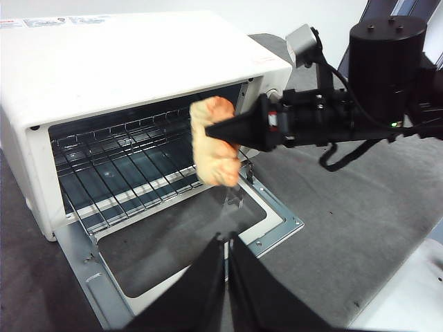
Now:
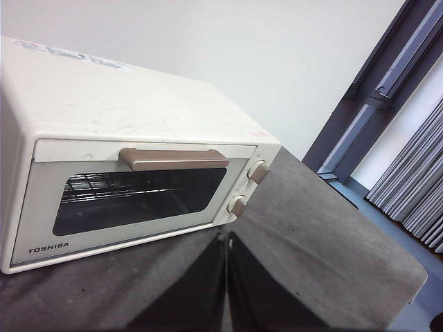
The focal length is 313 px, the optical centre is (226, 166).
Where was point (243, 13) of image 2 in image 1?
out of view
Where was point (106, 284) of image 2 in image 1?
[144, 233]
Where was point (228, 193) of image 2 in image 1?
hidden
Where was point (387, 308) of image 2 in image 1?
[431, 212]
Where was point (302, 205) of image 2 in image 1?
hidden
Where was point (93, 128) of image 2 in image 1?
[77, 104]
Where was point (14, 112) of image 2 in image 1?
[1, 106]
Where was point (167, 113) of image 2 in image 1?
[156, 63]
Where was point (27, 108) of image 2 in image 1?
[10, 99]
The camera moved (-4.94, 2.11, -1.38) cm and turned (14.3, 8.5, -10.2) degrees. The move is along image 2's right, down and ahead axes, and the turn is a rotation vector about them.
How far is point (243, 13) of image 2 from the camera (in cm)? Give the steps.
In image 1: out of view, so can't triangulate
Depth ≈ 90.4 cm
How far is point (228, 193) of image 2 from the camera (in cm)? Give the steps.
In image 1: hidden, so can't triangulate
Depth ≈ 50.4 cm
